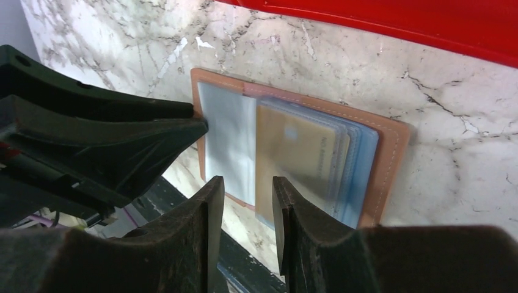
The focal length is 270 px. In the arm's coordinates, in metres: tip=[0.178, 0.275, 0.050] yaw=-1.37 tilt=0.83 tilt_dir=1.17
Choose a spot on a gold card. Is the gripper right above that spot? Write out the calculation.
Gold card: at (295, 141)
Where the gripper would land: (281, 162)
Gap right in the image ~ 0.011 m
Gap up in the image ~ 0.017 m
Image right, in the arm's axes = (cos(yaw), sin(yaw)) = (cos(-1.37), sin(-1.37)) = (0.199, -0.980)
Image up, in the arm's axes = (-sin(yaw), cos(yaw)) = (0.980, 0.199)
Move = gap right * image right + gap up * image up = 0.011 * (0.199, -0.980) + 0.017 * (0.980, 0.199) = (0.019, -0.007) m
Target = tip + move = (0.178, 0.275) + (0.019, -0.007) = (0.197, 0.268) m
Length of the move = sqrt(0.019**2 + (-0.007)**2) = 0.02025 m
Lined up (within 0.02 m)? 0.02025 >= 0.02, so no
